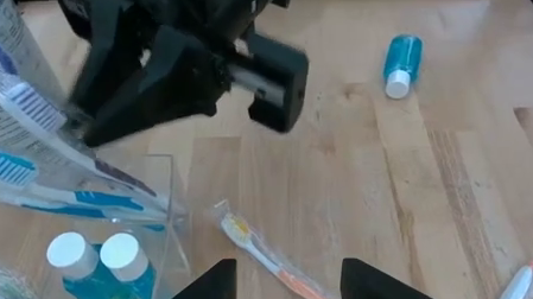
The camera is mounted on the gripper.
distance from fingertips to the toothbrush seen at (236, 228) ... 0.211 metres
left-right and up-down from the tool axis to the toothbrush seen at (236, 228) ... left by 0.023 metres / down by 0.073 metres
